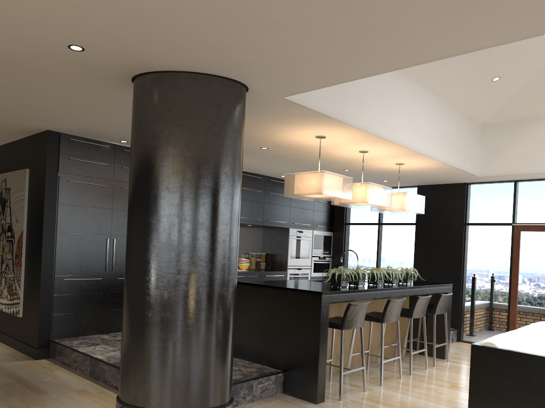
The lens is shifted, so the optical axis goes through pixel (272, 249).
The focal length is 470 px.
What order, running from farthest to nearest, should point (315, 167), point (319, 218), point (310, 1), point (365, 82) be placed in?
point (319, 218) > point (315, 167) > point (365, 82) > point (310, 1)

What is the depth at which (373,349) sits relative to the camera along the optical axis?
6.31 m

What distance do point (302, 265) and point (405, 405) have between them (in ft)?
15.8

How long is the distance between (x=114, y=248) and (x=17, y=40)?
3445 mm

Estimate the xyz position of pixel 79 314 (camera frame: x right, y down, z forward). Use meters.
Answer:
(-2.43, 0.82, 5.90)

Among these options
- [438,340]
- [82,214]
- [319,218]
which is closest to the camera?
[82,214]

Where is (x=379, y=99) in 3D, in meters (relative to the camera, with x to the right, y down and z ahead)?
(1.16, -1.62, 5.10)

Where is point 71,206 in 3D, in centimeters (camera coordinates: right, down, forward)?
(-248, -52, 578)

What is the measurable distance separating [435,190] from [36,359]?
679 cm

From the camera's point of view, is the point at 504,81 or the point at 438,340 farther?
the point at 438,340

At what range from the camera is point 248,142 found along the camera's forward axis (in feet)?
18.8

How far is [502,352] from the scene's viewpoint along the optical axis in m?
3.72

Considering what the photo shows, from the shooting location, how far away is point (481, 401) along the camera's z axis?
3818 millimetres

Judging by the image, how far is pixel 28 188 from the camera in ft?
19.4

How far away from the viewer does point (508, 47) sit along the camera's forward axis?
5255 millimetres

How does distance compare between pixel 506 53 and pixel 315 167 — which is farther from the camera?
pixel 315 167

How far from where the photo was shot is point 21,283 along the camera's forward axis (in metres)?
5.90

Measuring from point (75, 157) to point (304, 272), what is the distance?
4.84 metres

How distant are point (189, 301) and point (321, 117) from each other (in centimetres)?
221

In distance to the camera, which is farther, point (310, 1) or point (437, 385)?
point (437, 385)

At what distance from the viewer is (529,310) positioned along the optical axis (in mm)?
7324

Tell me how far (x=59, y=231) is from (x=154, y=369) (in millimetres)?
2991

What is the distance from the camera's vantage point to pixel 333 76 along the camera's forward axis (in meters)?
3.43
